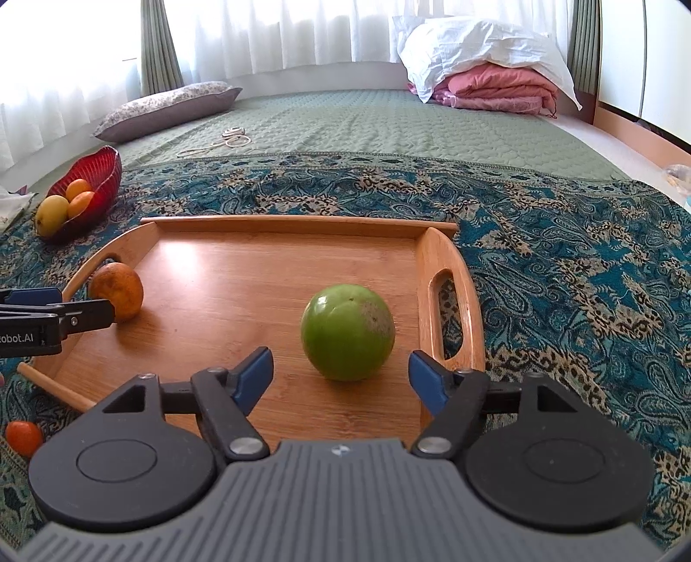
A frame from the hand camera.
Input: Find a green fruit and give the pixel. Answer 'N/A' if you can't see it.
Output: (348, 332)
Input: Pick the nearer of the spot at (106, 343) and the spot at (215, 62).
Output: spot at (106, 343)
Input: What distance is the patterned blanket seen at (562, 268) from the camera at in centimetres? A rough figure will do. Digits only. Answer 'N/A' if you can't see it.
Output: 28
